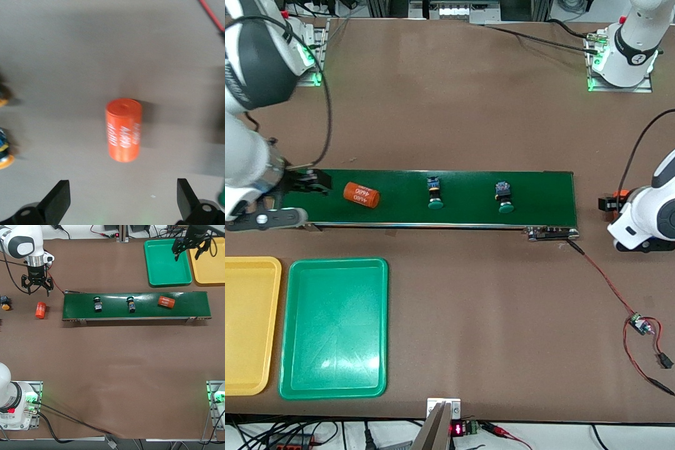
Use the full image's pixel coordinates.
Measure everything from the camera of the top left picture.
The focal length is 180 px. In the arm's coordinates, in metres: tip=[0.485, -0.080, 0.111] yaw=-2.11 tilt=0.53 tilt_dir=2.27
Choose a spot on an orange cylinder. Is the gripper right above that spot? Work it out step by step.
Orange cylinder: at (123, 129)
Spot straight below the gripper: (141, 122)
Error right in the picture ≈ -0.019 m
Error up in the picture ≈ 0.000 m
Picture right, in the arm's axes = (cos(yaw), sin(yaw)) = (cos(-2.11), sin(-2.11)) = (-0.513, -0.858)
Picture up, in the arm's axes = (-sin(yaw), cos(yaw)) = (0.858, -0.513)
Move = error right × picture right + error up × picture up = -0.019 × (-0.513, -0.858) + 0.000 × (0.858, -0.513) = (0.010, 0.016) m
Goal = tip + move = (0.485, -0.080) + (0.010, 0.016) = (0.495, -0.064) m
Length of the move = √(0.010² + 0.016²) = 0.019 m
Lined up (within 0.02 m)? 0.019 < 0.02, so yes
